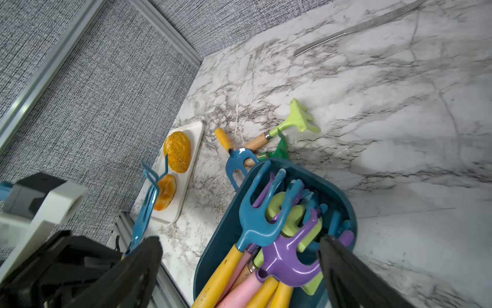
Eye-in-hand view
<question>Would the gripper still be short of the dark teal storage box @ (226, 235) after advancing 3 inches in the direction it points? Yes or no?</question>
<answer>yes</answer>
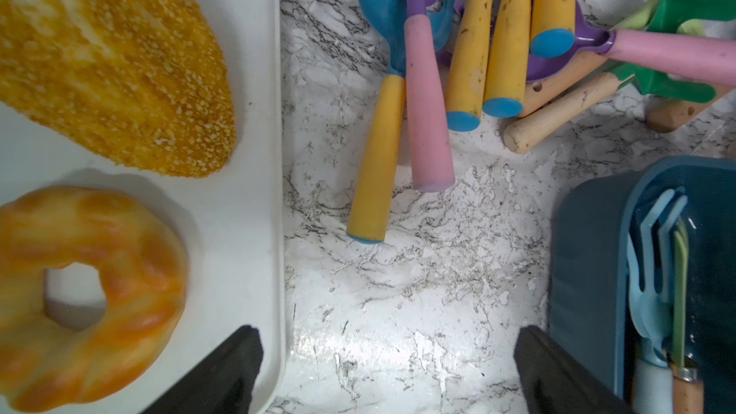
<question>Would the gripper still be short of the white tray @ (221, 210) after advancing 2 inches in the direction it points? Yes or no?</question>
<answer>yes</answer>
